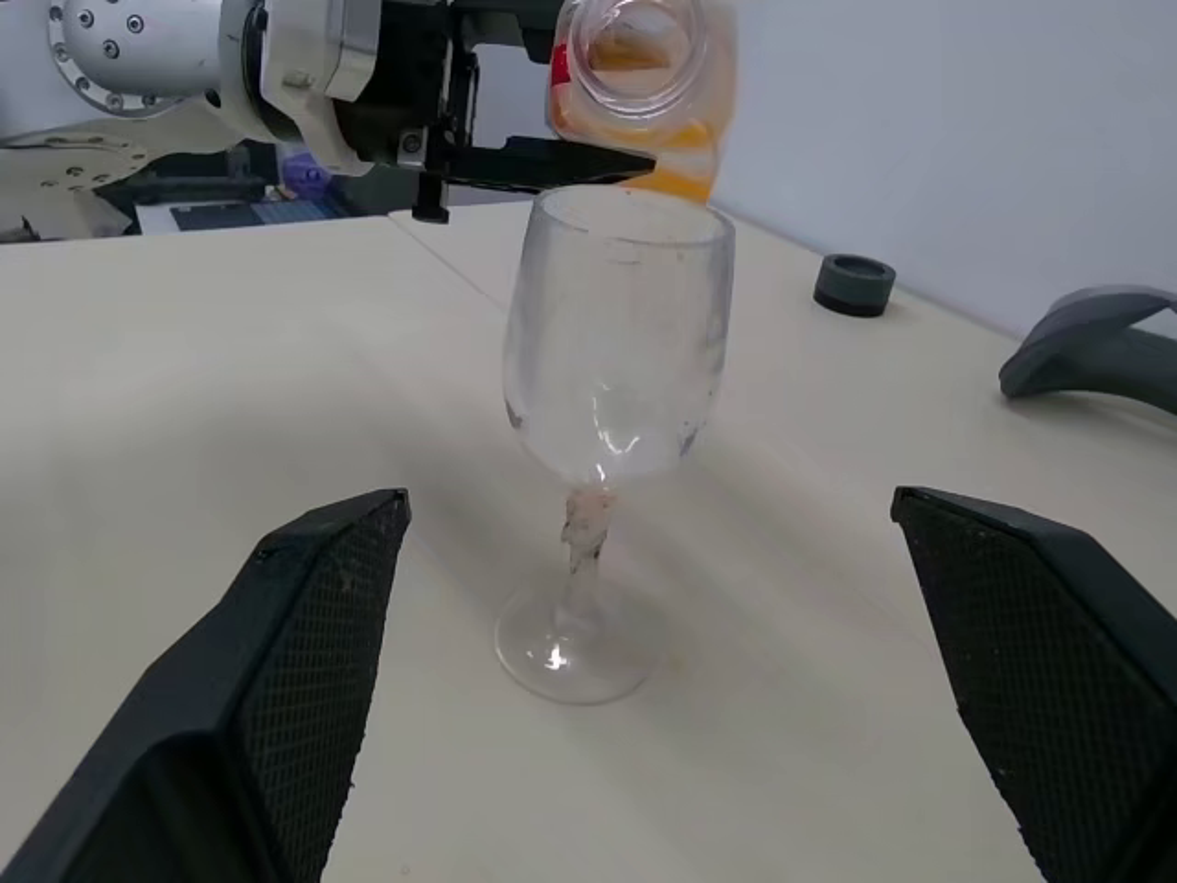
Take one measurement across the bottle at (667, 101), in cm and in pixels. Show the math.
Physical span ≈ 6.5 cm
Endpoints: (548, 101), (734, 101)
Apparent span = 734 - 548 = 186 px
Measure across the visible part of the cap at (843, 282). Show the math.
Physical span ≈ 6.5 cm
Endpoints: (819, 274), (888, 297)
Apparent span = sqrt((888 - 819)^2 + (297 - 274)^2) = 73 px
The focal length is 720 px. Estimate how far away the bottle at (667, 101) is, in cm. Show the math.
Depth = focal length * physical span / apparent span = 720 * 6.5 / 186 = 25.2 cm
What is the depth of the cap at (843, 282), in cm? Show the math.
Depth = focal length * physical span / apparent span = 720 * 6.5 / 73 = 64.1 cm
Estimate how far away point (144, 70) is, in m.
0.249
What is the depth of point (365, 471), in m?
0.379
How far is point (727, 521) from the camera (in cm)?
37.6
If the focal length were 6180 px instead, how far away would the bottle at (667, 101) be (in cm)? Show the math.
Depth = focal length * physical span / apparent span = 6180 * 6.5 / 186 = 216.0 cm
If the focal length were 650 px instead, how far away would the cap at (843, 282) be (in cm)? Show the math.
Depth = focal length * physical span / apparent span = 650 * 6.5 / 73 = 57.9 cm
